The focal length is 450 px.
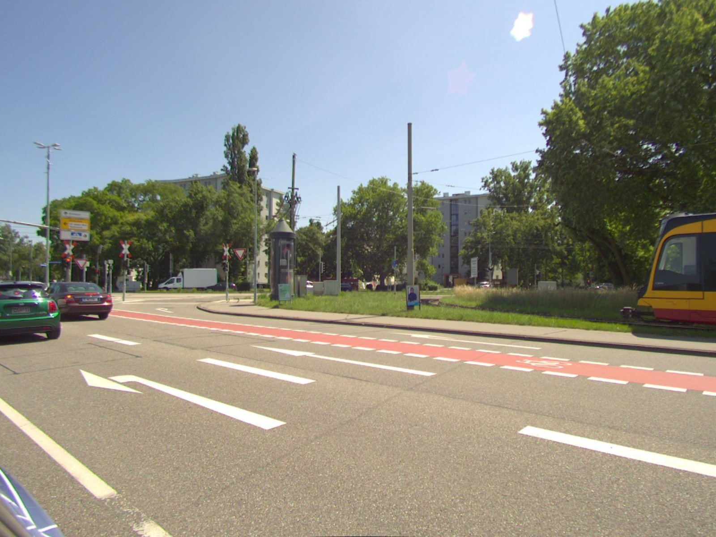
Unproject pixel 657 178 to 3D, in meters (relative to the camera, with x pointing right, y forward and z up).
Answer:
(16.58, 24.43, 4.83)

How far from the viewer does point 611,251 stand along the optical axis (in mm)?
38058

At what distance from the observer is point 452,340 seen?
38.8ft

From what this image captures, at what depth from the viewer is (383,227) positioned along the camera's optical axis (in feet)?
238

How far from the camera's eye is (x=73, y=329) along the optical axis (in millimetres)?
14059

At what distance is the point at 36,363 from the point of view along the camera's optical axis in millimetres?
8086

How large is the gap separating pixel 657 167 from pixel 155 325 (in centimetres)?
2599

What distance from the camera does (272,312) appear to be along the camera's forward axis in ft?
74.9

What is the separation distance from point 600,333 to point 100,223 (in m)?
75.8

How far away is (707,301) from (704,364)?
5.08 metres

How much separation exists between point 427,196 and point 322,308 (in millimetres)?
59780

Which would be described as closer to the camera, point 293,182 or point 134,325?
point 134,325

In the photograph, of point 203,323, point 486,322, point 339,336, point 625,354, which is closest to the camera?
point 625,354

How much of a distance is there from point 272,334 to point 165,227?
5936cm

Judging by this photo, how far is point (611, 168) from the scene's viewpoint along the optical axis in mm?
22647

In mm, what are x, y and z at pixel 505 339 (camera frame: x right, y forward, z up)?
(4138, 12466, -1929)

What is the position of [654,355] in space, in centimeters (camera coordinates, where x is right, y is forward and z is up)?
(612, 913, -176)

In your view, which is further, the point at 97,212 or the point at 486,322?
the point at 97,212

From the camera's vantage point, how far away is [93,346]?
32.9ft

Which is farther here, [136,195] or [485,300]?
[136,195]

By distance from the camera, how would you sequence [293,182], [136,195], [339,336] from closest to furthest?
[339,336], [293,182], [136,195]

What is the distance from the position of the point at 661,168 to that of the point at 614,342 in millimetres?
18084

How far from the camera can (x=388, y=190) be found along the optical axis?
74592 millimetres
